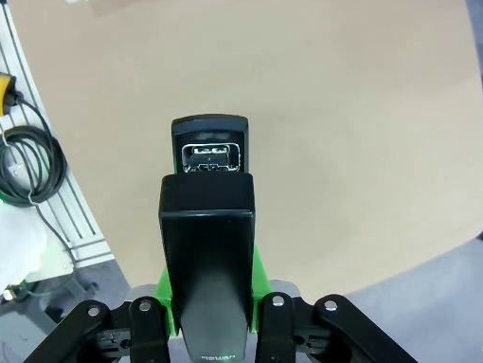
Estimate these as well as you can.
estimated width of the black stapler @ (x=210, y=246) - 2.5 centimetres.
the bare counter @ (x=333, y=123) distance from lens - 40.7 centimetres.
